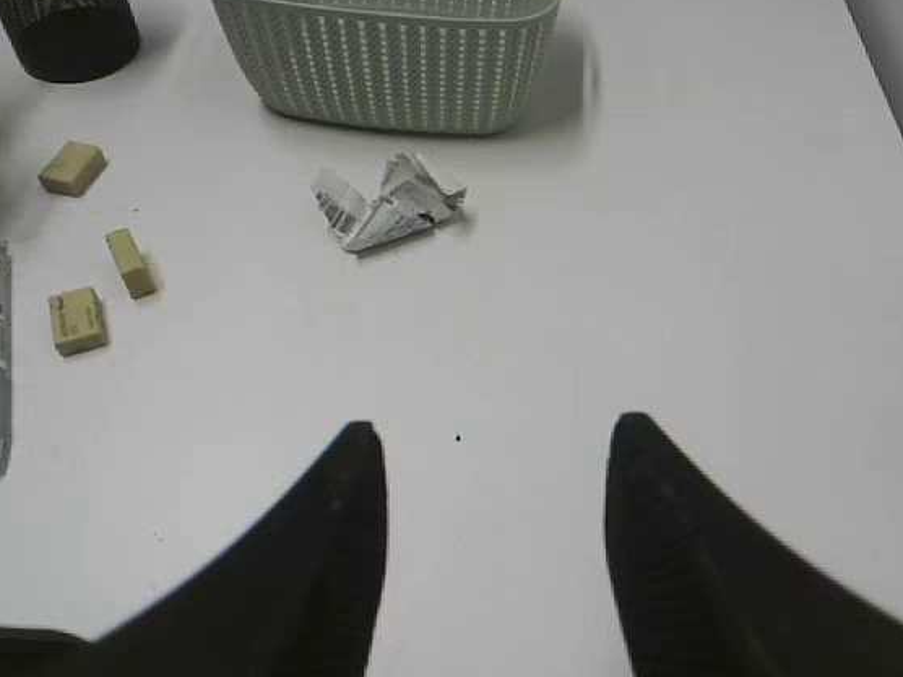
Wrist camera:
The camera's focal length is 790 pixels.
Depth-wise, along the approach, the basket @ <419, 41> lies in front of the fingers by 362 mm.
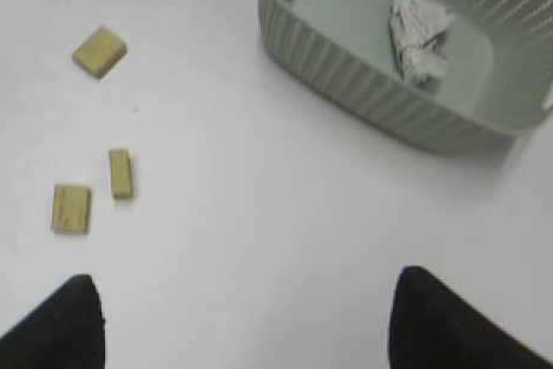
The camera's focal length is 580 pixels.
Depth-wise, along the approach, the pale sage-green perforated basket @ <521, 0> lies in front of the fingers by 340 mm.
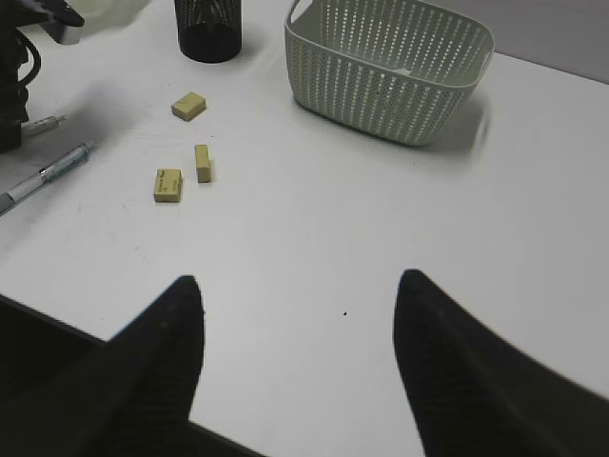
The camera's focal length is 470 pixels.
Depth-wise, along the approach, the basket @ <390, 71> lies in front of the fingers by 345 mm.
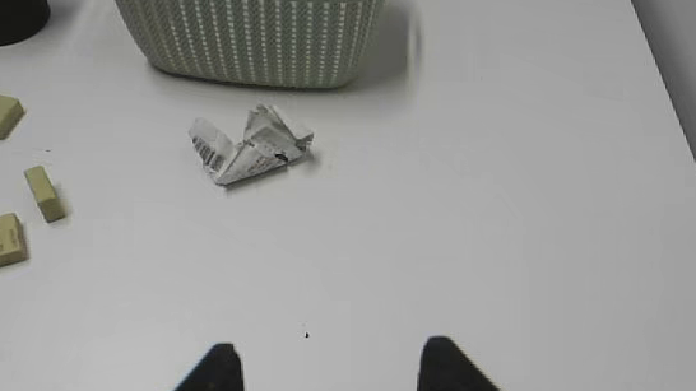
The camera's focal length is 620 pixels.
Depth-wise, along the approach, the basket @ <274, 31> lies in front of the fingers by 363 mm.
